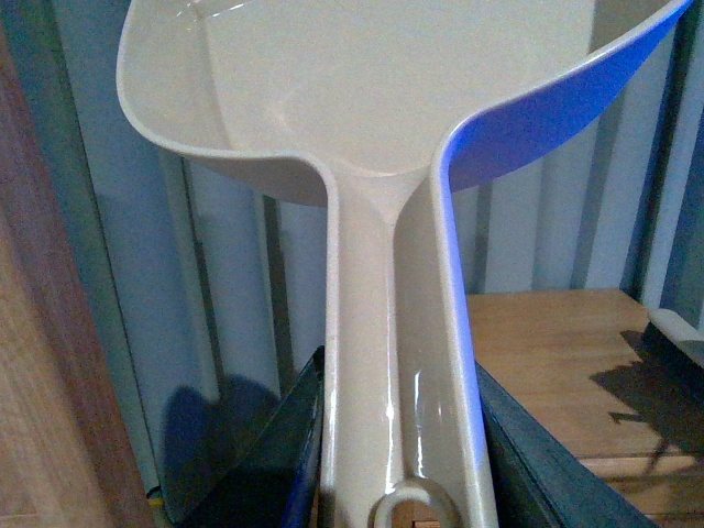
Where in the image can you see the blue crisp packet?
blue crisp packet not found
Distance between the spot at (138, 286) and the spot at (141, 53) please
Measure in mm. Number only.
649
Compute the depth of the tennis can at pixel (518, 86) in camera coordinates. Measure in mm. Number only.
tennis can not visible
